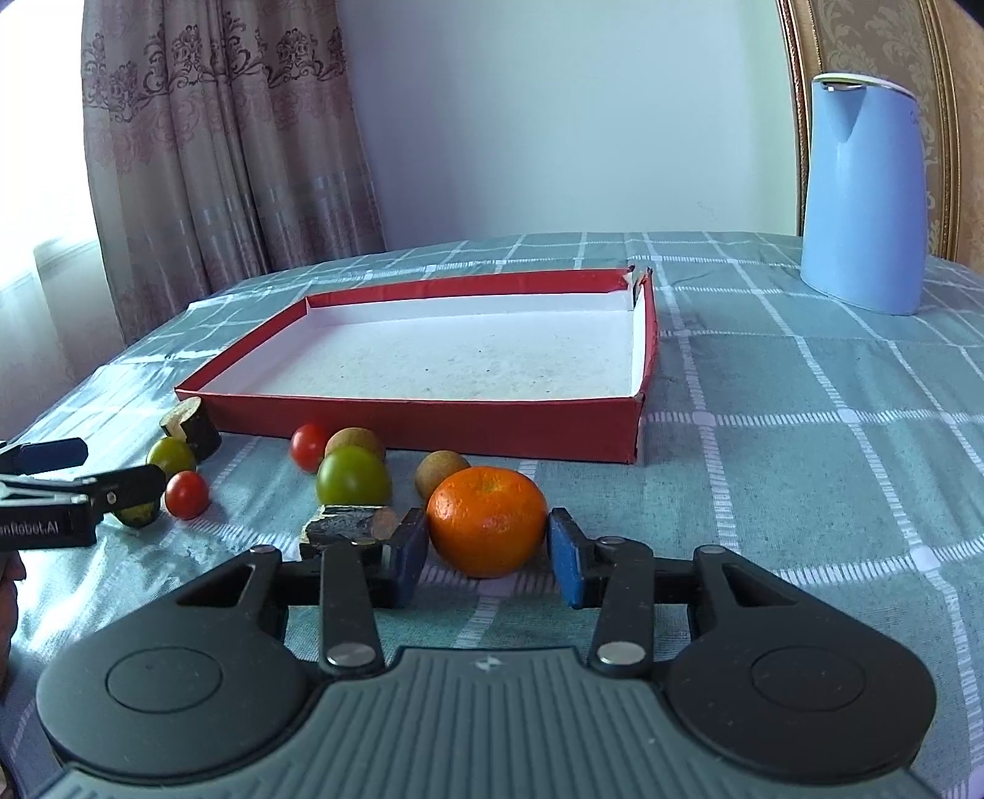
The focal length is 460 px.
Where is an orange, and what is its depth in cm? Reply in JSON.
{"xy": [486, 514], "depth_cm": 13.1}
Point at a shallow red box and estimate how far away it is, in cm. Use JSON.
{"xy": [517, 364], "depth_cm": 30.2}
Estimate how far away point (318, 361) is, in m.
0.360
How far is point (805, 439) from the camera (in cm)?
19.4
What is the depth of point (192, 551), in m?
0.190
